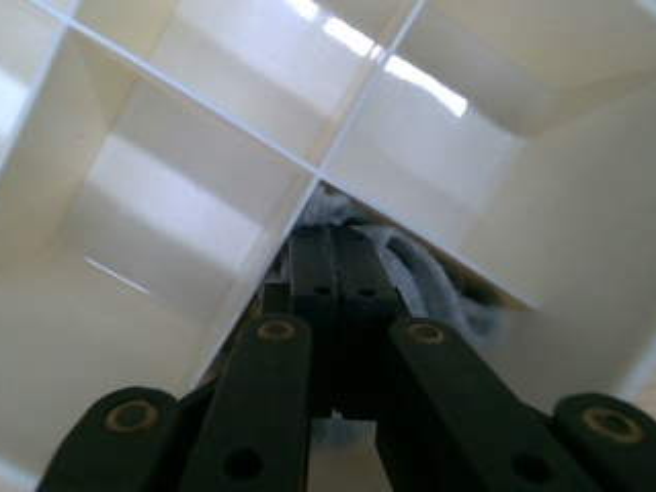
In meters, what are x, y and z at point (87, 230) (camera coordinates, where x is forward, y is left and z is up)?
(0.133, 0.075, 0.005)

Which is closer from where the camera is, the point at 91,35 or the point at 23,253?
the point at 91,35

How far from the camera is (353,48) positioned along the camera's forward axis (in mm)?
135

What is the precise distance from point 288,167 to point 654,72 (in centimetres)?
9.4

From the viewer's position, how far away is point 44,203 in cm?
11.3

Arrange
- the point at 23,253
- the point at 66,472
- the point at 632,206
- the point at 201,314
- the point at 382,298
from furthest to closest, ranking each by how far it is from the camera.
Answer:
1. the point at 201,314
2. the point at 23,253
3. the point at 632,206
4. the point at 382,298
5. the point at 66,472

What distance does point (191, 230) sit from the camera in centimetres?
13.8

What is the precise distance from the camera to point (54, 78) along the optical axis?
0.088 m

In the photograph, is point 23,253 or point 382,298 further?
point 23,253

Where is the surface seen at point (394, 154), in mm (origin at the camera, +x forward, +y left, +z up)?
(142, -21, 29)

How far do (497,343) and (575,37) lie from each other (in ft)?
0.258

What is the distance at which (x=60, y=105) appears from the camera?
95 mm

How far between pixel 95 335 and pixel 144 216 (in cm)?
4.0

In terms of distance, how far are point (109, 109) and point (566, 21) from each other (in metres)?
0.121

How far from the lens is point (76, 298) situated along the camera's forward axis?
0.121 m

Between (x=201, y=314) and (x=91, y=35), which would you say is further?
(x=201, y=314)

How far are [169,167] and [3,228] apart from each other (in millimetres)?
49

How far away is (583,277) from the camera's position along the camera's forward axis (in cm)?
9.7

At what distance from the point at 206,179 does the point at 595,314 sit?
0.106 meters

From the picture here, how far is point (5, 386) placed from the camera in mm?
78

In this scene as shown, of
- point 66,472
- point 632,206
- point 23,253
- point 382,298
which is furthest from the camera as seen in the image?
point 23,253

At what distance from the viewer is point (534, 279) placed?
110 mm

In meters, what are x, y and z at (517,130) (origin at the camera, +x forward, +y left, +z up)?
(0.146, -0.059, 0.037)
